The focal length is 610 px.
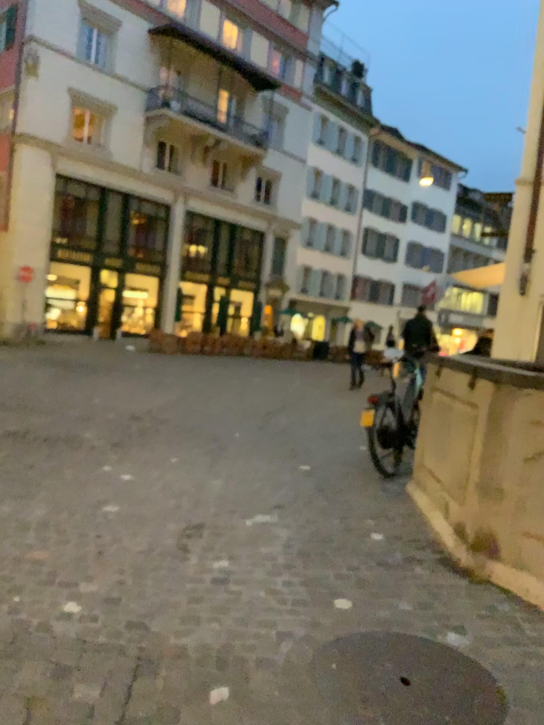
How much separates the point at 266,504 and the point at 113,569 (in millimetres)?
1410

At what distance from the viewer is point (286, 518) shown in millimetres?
3947

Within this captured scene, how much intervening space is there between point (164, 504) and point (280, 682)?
1964mm

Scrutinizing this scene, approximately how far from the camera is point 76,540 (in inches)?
130

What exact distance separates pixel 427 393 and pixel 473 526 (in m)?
1.20

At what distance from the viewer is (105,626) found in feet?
8.20

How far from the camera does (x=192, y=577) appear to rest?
3002 millimetres

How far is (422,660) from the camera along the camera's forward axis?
2.42 metres

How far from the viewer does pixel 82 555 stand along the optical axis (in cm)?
313

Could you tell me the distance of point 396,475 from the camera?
4934mm

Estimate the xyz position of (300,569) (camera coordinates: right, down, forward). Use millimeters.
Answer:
(153, 1121, 3184)

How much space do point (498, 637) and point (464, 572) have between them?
62cm

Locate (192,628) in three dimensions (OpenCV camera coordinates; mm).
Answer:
(-326, 1142, 2541)

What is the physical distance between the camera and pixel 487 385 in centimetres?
334

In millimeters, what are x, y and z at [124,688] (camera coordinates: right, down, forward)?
(-512, 1168, 2135)

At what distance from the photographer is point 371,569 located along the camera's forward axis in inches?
127
